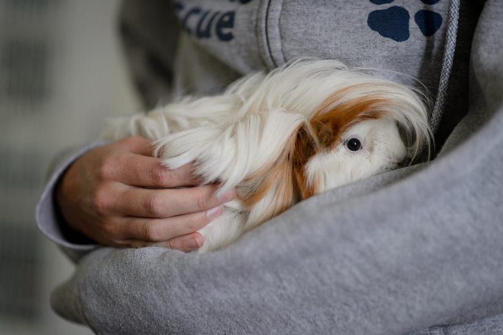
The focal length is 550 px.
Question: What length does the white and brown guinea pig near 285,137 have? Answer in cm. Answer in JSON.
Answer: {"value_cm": 24.0}

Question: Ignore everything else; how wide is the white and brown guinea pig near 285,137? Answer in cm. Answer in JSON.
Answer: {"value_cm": 10.1}

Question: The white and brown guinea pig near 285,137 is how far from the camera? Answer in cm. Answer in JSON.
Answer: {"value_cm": 41.0}

